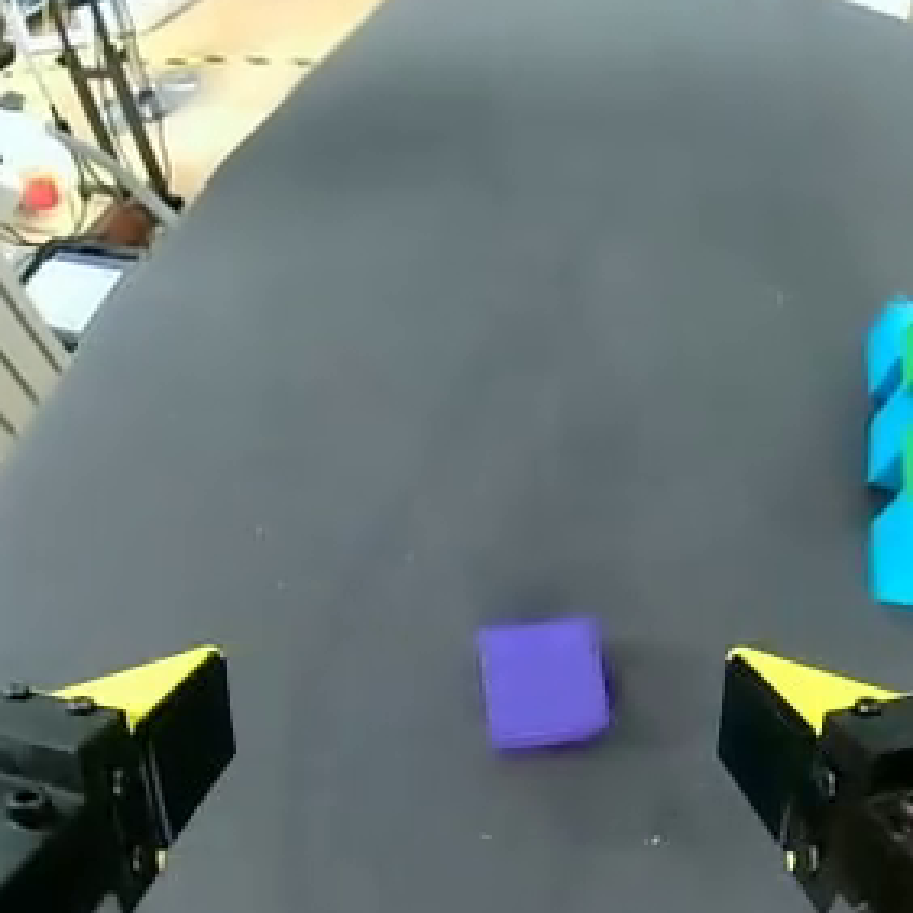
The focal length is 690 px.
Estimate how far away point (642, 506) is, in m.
0.222
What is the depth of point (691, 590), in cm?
20.5
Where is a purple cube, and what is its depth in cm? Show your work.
Pixel: (545, 681)
Endpoints: (484, 691), (610, 677)
Span in the image = sqrt((610 - 484)**2 + (691 - 677)**2) = 127 px
True span ~ 3.1 cm
Depth = focal length * true span / span in the image = 690 * 3.1 / 127 = 16.8 cm
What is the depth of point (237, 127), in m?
1.724
